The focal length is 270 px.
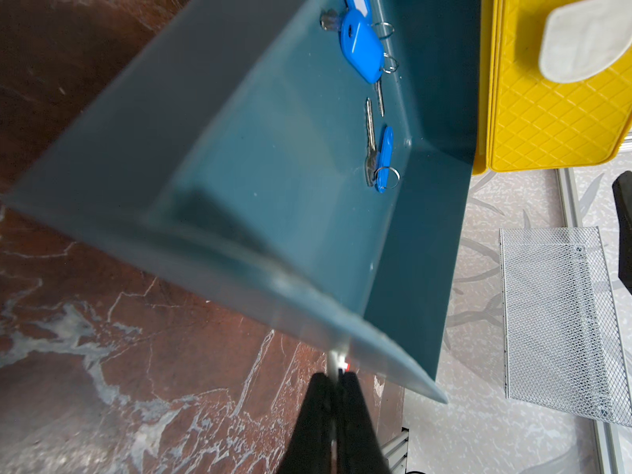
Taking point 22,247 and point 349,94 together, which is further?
point 349,94

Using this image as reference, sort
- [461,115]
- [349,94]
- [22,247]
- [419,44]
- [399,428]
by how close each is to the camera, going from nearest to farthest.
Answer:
[22,247], [349,94], [419,44], [461,115], [399,428]

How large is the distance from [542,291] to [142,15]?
2.683 ft

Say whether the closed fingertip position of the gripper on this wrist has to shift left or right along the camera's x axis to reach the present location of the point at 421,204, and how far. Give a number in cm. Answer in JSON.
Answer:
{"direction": "right", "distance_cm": 8.3}

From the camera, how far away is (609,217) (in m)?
0.60

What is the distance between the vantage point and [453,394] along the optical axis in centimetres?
62.3

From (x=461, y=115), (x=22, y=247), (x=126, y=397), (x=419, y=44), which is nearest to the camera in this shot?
(x=22, y=247)

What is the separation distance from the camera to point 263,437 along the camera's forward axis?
0.675 feet

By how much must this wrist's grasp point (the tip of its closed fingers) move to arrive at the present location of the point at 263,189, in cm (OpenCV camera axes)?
(-2.7, -6.7, 0.8)

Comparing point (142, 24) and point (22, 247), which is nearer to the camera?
point (22, 247)

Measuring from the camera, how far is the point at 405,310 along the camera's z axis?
0.19 meters

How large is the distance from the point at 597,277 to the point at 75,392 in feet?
2.85

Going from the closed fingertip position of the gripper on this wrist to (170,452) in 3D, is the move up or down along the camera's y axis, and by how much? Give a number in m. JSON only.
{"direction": "down", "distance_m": 0.056}

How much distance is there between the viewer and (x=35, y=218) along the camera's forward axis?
101mm

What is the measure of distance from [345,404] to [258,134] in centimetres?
8.8

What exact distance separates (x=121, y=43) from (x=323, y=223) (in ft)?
0.39

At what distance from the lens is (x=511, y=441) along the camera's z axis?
0.54 m

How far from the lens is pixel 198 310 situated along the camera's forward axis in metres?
0.16

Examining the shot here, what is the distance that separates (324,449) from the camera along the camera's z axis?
66mm

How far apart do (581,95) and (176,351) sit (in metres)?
0.26

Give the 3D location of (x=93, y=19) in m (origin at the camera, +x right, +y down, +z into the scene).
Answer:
(-0.092, -0.085, 0.118)

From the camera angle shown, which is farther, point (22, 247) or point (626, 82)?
point (626, 82)

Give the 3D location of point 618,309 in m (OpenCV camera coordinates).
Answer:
(0.666, 0.149, 0.535)

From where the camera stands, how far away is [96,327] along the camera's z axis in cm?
11.9

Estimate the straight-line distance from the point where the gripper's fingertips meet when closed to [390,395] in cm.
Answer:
49.3

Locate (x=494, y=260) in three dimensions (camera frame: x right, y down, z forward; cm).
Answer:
(48.8, 6.0, 68.9)

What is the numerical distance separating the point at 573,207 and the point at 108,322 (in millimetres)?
901
